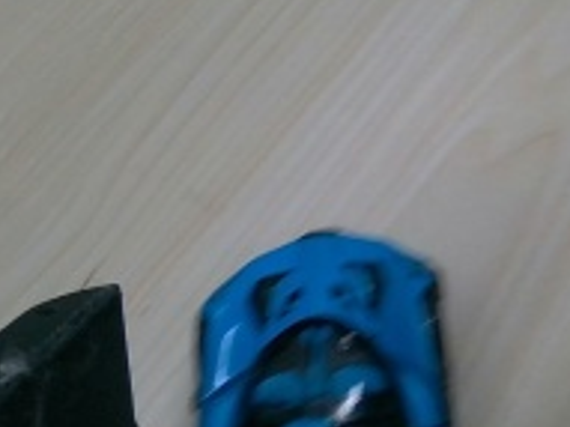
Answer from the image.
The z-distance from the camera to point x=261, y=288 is 178 millimeters.
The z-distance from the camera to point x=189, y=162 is 245 millimeters.
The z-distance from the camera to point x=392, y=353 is 157 millimeters.
